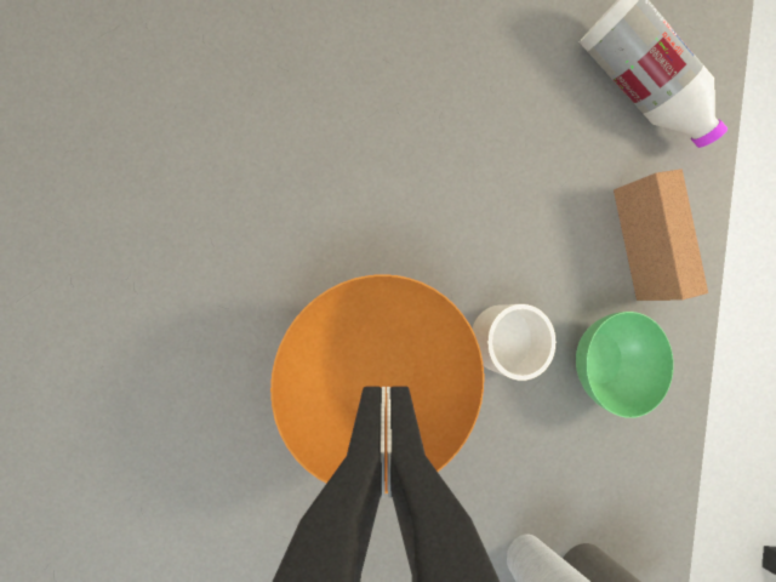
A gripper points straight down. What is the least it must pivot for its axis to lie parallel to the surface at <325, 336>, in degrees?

50°

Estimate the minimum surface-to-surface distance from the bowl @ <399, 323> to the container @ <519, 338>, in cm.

3.2 cm

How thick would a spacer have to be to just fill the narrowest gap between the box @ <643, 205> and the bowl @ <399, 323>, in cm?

25.6 cm

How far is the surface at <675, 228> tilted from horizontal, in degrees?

0°

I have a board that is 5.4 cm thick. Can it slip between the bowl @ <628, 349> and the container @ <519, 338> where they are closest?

no

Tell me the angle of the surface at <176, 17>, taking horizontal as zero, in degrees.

0°

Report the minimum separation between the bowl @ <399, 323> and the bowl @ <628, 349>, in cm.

13.7 cm

